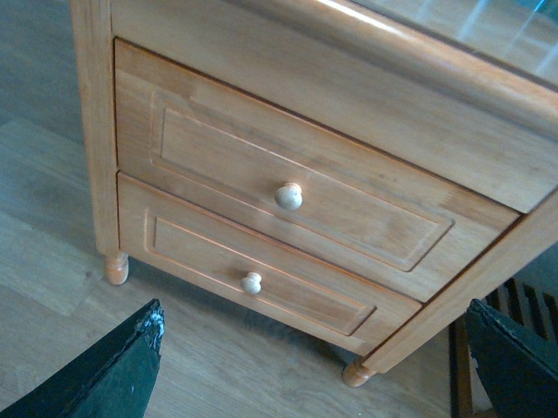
With axes x forward, y left, z up, give the vector in millimetres that goes from the camera to the round pale knob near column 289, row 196.
Answer:
(333, -10, 27)
